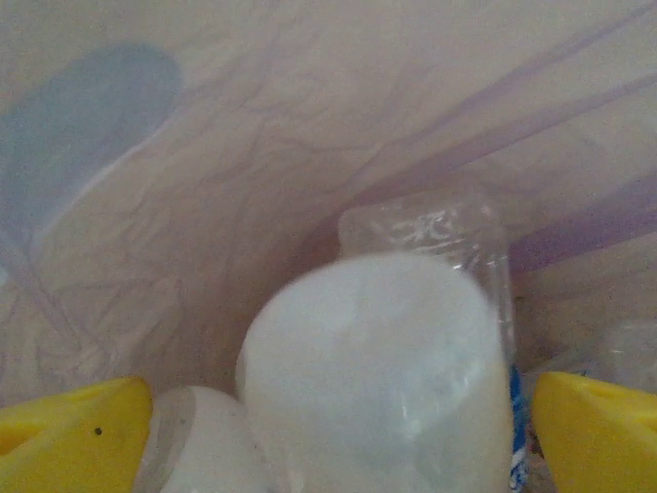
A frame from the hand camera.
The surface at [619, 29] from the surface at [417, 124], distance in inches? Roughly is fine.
around 2 inches

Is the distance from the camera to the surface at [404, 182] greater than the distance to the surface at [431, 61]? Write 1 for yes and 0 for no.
1

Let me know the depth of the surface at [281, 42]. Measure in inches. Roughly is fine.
around 4 inches

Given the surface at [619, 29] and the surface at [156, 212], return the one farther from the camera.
the surface at [156, 212]

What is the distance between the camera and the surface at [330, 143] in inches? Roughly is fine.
around 5 inches

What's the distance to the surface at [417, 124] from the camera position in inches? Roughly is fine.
around 5 inches

